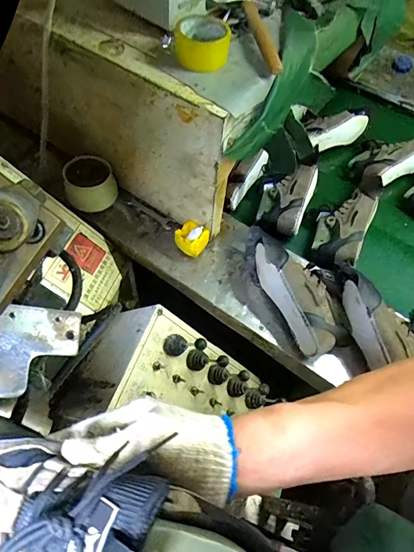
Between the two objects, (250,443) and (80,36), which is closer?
(250,443)

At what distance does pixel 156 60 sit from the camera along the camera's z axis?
2.263ft

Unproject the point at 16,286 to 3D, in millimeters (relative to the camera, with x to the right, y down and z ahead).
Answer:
(-160, 9, 318)

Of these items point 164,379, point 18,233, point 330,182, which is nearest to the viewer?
point 18,233

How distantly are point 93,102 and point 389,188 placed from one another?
794 mm

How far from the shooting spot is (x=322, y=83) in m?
0.787

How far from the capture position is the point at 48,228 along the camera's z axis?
34.1 centimetres

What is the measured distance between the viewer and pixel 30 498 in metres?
0.249

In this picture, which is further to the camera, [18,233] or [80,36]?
[80,36]

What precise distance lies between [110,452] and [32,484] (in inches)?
2.09

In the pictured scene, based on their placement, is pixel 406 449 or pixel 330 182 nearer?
pixel 406 449

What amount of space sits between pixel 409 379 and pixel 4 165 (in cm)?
81.8

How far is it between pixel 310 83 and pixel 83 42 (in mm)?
453

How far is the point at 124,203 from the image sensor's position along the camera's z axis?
3.111 ft

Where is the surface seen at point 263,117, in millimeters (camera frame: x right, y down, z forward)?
(106, -298, 711)

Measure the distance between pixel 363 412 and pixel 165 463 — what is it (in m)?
0.167

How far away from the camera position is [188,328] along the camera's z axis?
28.43 inches

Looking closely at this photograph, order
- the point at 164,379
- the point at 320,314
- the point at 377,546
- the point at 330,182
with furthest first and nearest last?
1. the point at 330,182
2. the point at 320,314
3. the point at 164,379
4. the point at 377,546

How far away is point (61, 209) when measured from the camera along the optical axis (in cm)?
84.8

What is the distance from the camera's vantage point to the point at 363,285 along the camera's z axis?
0.752 m

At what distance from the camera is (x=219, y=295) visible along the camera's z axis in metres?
0.828

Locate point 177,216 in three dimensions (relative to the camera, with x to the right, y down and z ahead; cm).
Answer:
(-7.2, -14.4, 91.1)

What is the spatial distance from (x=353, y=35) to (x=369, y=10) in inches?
2.15
